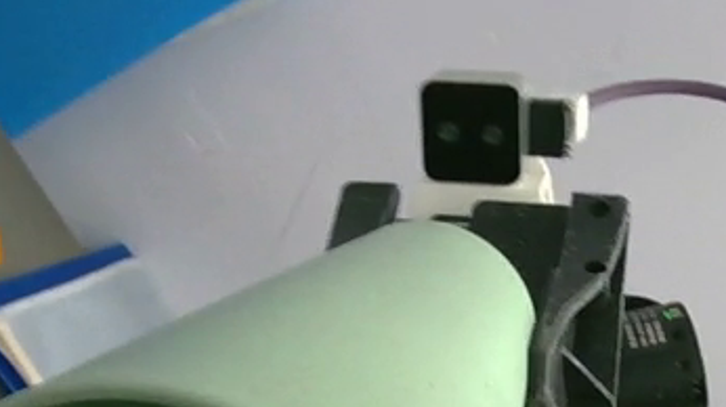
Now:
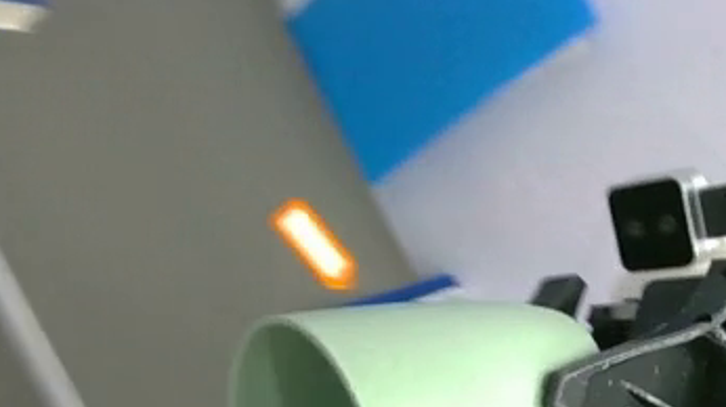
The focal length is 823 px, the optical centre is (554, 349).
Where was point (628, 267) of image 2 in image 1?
moved
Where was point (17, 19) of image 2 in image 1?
out of view
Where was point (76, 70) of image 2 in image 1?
out of view
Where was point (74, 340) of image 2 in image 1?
out of view
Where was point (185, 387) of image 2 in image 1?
out of view
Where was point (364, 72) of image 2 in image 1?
out of view
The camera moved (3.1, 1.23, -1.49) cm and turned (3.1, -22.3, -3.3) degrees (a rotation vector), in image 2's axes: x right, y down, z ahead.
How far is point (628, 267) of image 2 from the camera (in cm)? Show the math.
Same point in image 1: it moved, so can't triangulate
Estimated depth ≈ 38.3 cm
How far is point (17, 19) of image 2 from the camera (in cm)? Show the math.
Same point in image 1: out of view, so can't triangulate
Estimated depth ≈ 52.6 cm
